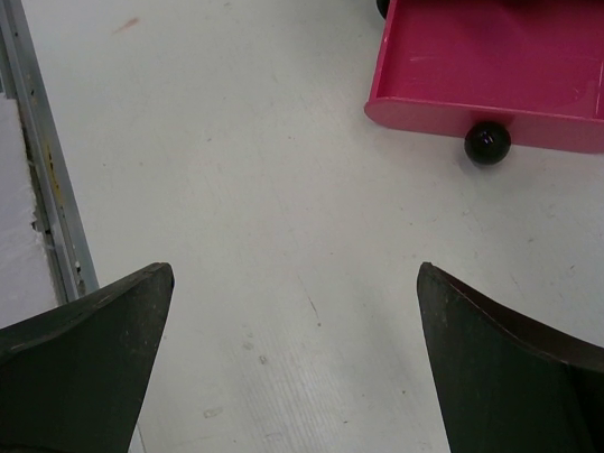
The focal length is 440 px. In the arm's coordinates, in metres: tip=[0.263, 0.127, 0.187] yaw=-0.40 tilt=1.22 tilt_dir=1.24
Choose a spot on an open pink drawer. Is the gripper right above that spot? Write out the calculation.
Open pink drawer: pixel (502, 132)
Going straight down, the gripper lands at: (347, 328)
Gap right in the image: about 0.110 m
Gap up in the image: about 0.122 m
Image right, in the arm's axes = (cos(yaw), sin(yaw)) = (cos(-0.40), sin(-0.40)) = (0.921, -0.389)
Image up, in the arm's axes = (-sin(yaw), cos(yaw)) = (0.389, 0.921)
Move = gap right * image right + gap up * image up = 0.110 * (0.921, -0.389) + 0.122 * (0.389, 0.921) = (0.149, 0.070) m
Target = tip + move = (0.263, 0.127) + (0.149, 0.070) = (0.412, 0.197) m
Distance to move = sqrt(0.149^2 + 0.070^2) = 0.165 m
Lined up (within 0.02 m)? 0.165 >= 0.02, so no
